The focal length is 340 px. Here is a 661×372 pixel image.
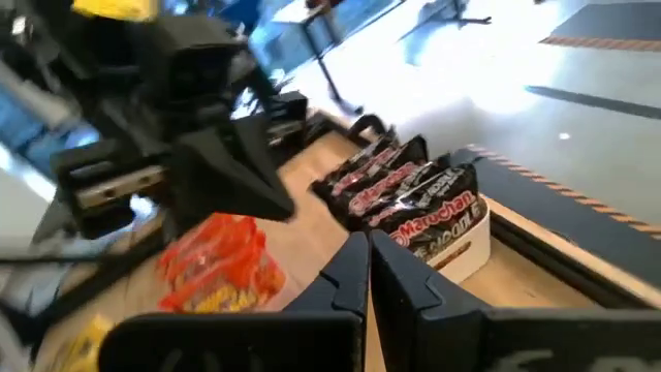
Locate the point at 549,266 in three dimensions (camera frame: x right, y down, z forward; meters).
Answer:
(0.223, 0.084, 0.347)

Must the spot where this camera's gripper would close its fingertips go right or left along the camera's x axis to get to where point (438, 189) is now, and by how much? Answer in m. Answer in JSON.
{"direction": "right", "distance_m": 0.088}

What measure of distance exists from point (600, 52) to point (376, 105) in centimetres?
142.2

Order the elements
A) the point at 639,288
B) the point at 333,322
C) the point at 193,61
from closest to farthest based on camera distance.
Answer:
the point at 333,322
the point at 193,61
the point at 639,288

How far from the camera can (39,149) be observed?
2.959 m

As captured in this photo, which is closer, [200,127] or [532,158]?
[200,127]

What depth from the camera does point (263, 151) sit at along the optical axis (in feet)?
0.757

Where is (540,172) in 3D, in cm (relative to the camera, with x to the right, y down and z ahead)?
(93.0, -6.3, 151.7)

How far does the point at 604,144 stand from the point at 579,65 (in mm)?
719

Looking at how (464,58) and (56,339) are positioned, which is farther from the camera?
(464,58)

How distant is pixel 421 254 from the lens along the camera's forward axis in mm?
332

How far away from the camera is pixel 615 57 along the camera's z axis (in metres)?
1.842

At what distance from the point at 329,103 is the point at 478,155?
159.4 cm

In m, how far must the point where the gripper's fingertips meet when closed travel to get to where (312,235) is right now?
0.446

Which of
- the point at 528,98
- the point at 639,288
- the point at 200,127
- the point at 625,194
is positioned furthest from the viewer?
the point at 528,98

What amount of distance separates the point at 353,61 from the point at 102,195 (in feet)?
11.627

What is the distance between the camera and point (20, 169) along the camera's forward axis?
2.924 m

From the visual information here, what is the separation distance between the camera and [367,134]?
0.671 meters

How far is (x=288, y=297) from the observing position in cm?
45.9

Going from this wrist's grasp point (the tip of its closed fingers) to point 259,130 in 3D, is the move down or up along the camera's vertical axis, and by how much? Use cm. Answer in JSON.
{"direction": "up", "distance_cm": 5.8}

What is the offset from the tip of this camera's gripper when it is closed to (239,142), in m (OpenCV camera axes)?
(-0.078, -0.049, 0.122)

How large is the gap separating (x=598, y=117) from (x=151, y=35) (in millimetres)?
1970

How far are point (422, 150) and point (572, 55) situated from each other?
2.210 meters

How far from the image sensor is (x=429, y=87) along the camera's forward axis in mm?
2490

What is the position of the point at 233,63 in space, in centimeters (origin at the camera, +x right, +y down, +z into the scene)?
(-7.2, -8.5, 23.3)

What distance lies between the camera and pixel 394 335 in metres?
0.073

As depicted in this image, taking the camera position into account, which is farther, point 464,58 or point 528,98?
point 464,58
